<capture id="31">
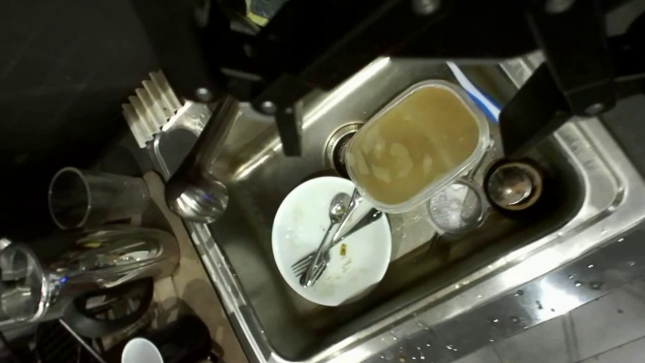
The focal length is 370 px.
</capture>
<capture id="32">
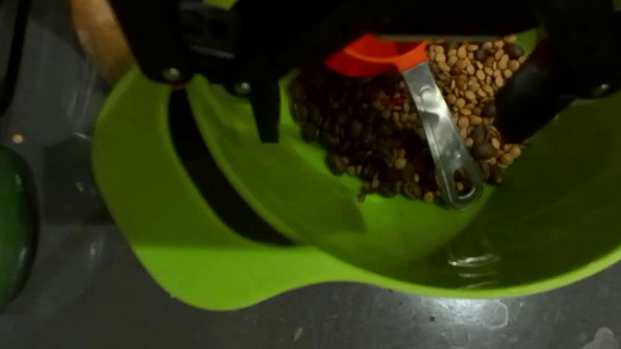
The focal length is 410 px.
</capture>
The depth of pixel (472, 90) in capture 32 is 273mm.
